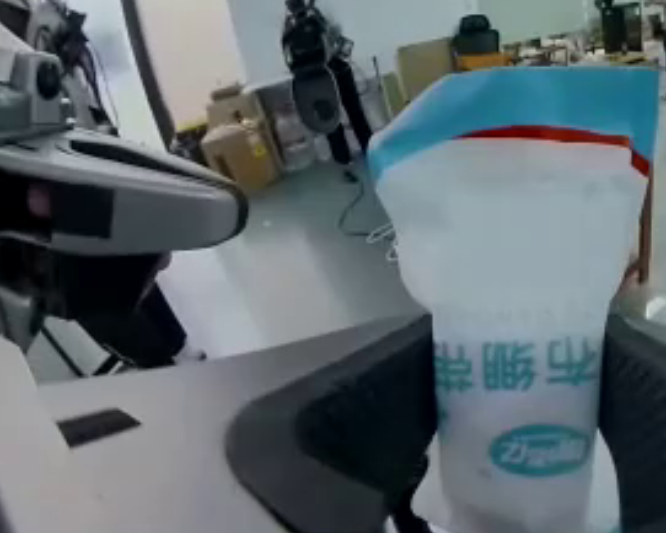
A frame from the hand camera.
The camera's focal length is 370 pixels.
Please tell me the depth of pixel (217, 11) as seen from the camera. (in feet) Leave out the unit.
11.1
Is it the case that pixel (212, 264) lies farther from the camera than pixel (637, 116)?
Yes
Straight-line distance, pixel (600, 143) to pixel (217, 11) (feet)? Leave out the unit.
14.0
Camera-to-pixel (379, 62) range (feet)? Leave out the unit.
11.4
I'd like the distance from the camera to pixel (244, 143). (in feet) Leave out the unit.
10.0
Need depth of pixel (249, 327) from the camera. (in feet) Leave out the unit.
6.2
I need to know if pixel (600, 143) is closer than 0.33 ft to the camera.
Yes
